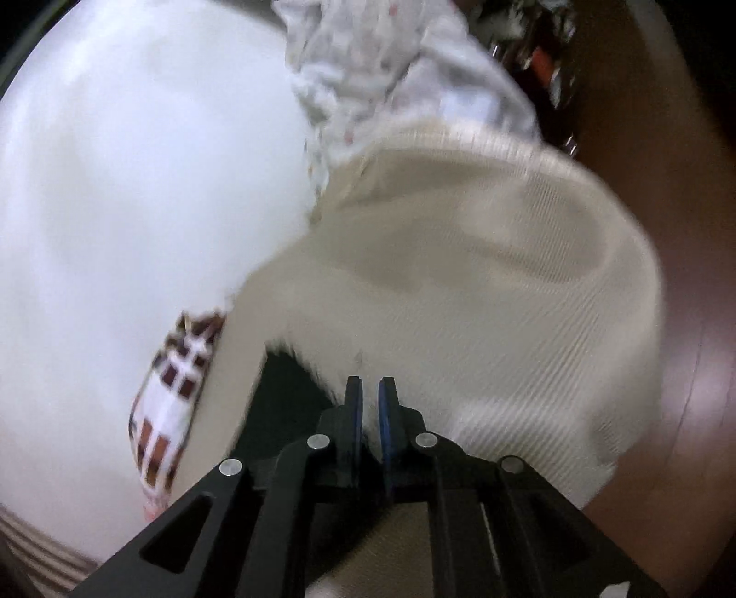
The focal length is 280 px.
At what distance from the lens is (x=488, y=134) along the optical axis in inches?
11.36

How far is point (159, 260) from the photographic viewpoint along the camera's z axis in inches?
21.71

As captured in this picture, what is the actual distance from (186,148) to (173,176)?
0.08m

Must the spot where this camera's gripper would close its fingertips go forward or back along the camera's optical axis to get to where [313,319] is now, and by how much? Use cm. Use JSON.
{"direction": "forward", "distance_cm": 14.2}

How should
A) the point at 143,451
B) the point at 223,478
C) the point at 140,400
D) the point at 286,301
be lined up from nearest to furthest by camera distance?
1. the point at 223,478
2. the point at 286,301
3. the point at 143,451
4. the point at 140,400

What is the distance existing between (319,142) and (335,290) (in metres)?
0.47

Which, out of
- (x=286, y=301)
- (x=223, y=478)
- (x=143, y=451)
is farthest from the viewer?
(x=143, y=451)

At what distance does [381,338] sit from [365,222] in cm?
18.6

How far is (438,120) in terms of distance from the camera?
331mm

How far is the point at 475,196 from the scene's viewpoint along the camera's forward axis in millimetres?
242

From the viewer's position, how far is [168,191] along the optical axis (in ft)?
1.71

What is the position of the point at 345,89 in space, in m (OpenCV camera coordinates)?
(-0.049, -0.533, 0.522)

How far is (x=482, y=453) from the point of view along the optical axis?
4.37 inches

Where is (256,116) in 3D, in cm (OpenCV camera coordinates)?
(-28.7, -51.3, 57.1)

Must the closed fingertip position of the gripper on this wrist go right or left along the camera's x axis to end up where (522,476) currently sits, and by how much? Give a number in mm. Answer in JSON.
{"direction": "right", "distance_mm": 42}

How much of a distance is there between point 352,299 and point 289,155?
0.59 meters

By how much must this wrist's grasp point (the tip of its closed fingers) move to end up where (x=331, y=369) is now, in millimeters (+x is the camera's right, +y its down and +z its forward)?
(-27, 6, 79)

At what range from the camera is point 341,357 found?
20.9 centimetres

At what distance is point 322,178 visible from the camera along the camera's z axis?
62.3 cm

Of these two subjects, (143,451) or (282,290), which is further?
(143,451)

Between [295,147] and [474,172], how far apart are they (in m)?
0.57

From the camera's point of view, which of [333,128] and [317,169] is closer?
[333,128]

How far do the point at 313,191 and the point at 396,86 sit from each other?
1.157ft

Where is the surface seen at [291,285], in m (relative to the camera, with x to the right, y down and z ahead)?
(-0.098, -0.035, 0.365)

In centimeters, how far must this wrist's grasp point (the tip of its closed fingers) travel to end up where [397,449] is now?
5.0

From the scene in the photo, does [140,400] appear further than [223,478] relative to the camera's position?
Yes

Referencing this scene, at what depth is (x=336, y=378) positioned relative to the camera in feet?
0.66
